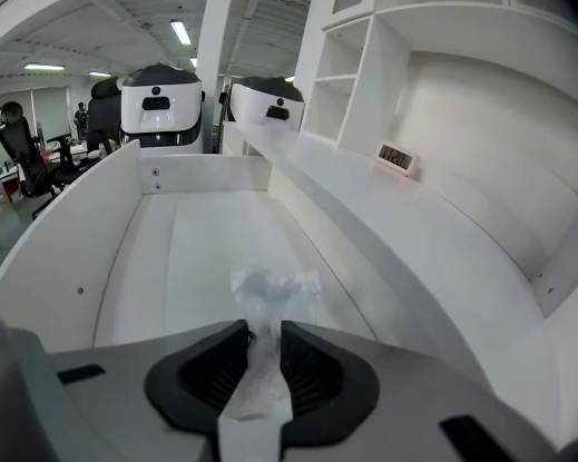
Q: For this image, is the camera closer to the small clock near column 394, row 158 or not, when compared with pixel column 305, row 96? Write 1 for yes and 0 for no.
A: 1
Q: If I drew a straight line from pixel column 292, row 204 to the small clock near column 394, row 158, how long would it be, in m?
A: Approximately 0.414 metres.
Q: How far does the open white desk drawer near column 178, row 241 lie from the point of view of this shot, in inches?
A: It's about 7.8 inches away.
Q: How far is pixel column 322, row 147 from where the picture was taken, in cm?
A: About 39.9 centimetres.
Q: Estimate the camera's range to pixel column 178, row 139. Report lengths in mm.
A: The depth is 853 millimetres.
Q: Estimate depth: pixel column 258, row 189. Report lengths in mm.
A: It's roughly 381 millimetres from the lens.
